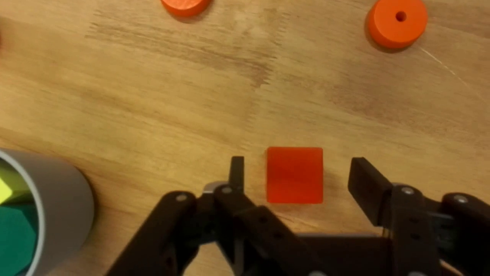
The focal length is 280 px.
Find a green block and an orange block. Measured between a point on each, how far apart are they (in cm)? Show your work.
Green block: at (15, 237), depth ≈ 15.1 cm
Orange block: at (295, 175), depth ≈ 16.3 cm
Offset in the image plane ≈ 15.6 cm
Depth offset = 16.3 - 15.1 = 1.2 cm
Total distance = sqrt(offset in the image plane^2 + depth offset^2) = sqrt(15.6^2 + 1.2^2) = 15.6 cm
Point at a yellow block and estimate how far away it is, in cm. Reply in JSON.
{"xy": [5, 192], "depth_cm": 15.5}
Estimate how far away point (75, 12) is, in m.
0.203
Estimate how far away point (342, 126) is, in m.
0.192
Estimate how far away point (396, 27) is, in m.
0.185
